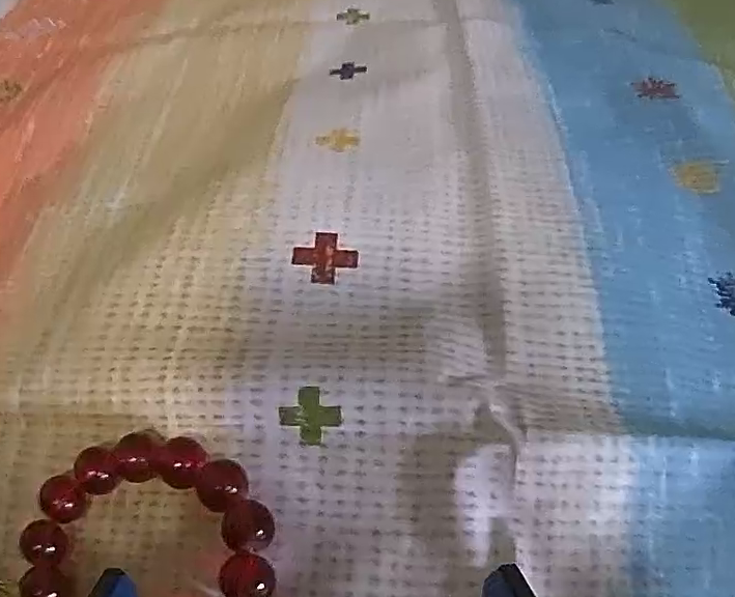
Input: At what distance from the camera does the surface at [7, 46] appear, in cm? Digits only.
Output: 32.8
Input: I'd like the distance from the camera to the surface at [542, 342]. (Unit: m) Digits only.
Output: 0.182
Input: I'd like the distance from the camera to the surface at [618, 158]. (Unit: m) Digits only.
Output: 0.239
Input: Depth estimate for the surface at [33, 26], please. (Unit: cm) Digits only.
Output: 34.1
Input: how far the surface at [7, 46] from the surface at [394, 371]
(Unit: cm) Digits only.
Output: 32.7
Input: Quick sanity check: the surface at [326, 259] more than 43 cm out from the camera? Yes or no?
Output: no
